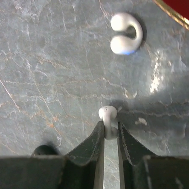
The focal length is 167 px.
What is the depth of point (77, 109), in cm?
18.0
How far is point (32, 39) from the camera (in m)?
0.189
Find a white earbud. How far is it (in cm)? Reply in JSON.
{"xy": [107, 114], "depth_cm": 14.5}
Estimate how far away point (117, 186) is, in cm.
18.3
